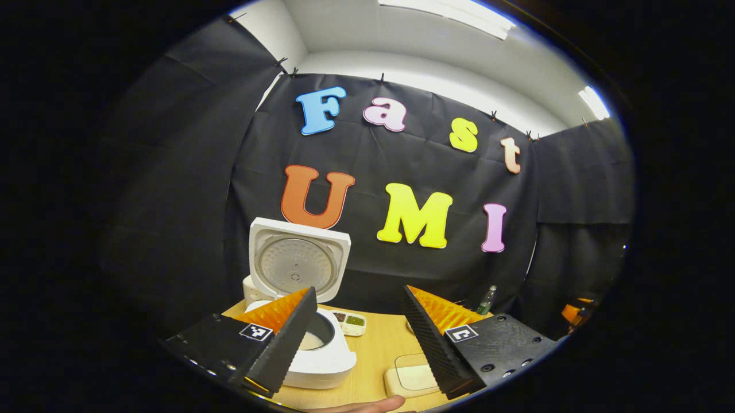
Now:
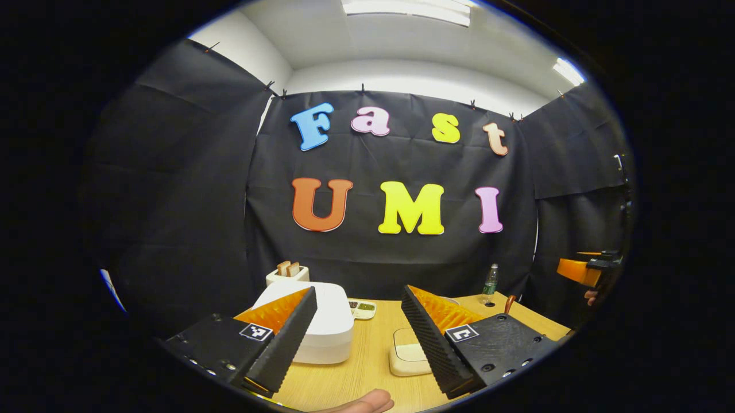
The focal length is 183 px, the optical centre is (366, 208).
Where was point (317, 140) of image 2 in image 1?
[321, 125]
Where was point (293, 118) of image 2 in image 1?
[299, 98]
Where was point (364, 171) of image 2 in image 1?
[370, 167]
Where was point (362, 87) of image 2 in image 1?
[381, 76]
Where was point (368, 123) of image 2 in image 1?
[383, 115]
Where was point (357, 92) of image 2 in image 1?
[375, 81]
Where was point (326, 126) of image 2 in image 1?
[334, 111]
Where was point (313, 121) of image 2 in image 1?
[321, 104]
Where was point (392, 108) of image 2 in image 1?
[410, 103]
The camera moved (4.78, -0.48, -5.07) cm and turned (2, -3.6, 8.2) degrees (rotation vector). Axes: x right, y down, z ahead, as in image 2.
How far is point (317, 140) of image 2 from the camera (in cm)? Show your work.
Match in image 1: (321, 125)
Lens distortion: too large to triangulate
Estimated depth ~ 92.3 cm
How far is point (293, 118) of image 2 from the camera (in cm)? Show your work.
Match in image 1: (299, 98)
Lens distortion: too large to triangulate
Estimated depth ~ 91.5 cm
